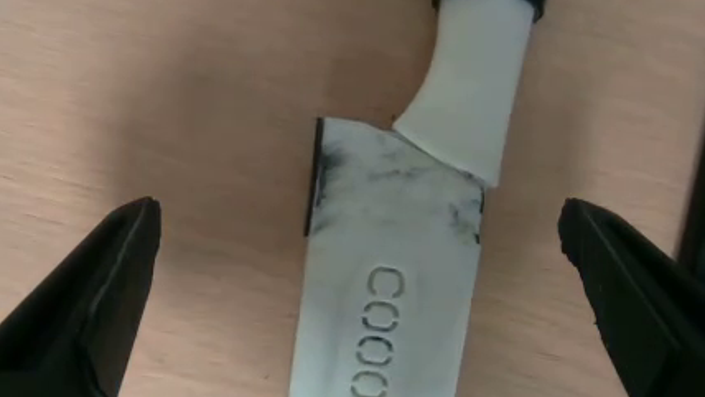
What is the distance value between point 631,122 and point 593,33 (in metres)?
0.031

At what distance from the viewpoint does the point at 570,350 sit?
0.570 feet

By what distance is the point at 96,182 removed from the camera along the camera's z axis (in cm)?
15.8

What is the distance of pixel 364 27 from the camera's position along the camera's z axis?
0.168m

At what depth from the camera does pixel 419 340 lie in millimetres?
154

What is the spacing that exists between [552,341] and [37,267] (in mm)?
162

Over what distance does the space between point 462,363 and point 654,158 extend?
0.090 meters

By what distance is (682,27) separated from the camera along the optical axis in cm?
17.8

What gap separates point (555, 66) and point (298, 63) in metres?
0.081

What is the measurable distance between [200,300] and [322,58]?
0.083m

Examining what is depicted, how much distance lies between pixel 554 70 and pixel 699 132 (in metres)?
0.051

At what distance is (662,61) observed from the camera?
0.582 ft

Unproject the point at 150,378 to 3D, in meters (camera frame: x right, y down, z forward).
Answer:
(-0.062, 0.055, 0.159)

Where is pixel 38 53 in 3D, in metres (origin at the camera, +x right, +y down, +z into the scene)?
(-0.094, -0.044, 0.157)

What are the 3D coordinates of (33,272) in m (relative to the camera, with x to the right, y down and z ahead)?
(-0.096, 0.022, 0.155)

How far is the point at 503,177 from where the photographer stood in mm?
172

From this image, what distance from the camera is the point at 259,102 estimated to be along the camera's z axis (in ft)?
0.539

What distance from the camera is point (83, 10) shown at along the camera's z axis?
15.9 cm
